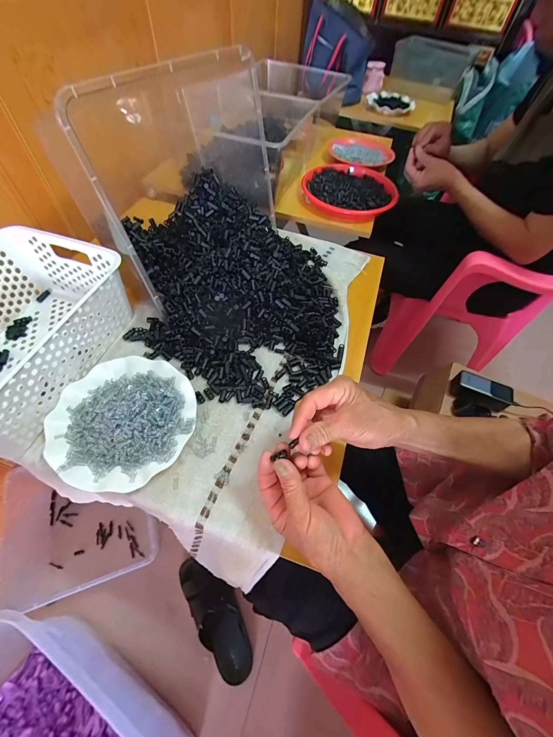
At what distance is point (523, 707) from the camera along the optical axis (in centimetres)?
20.3

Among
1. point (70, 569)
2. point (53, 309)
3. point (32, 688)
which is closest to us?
point (53, 309)

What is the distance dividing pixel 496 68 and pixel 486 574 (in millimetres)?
2012

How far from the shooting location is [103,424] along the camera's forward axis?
368 millimetres

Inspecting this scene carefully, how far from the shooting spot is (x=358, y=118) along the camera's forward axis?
1.158m

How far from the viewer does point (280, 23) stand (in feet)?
4.709

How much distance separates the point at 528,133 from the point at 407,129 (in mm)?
637

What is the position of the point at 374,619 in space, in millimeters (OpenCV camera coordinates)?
(90, 230, 274)

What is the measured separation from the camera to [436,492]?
42.2 centimetres

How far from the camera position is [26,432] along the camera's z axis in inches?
14.62

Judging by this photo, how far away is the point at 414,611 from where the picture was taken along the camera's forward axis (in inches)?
10.93

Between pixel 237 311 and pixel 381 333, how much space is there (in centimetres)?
70.1

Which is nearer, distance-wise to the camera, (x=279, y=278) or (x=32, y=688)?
(x=279, y=278)

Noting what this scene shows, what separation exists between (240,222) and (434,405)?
78.4 cm

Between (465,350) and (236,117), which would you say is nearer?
(236,117)

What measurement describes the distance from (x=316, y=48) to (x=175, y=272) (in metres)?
1.178

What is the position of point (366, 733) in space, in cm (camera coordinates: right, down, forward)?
(10.3, 42.0, 34.5)

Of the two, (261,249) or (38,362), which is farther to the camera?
(261,249)

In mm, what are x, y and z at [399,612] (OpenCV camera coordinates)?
(112, 222, 273)

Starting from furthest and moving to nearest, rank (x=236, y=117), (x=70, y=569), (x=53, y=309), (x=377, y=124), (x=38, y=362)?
1. (x=377, y=124)
2. (x=236, y=117)
3. (x=70, y=569)
4. (x=53, y=309)
5. (x=38, y=362)

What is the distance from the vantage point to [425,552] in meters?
0.378

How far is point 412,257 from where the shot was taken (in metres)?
0.914

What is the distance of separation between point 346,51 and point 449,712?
1627 mm
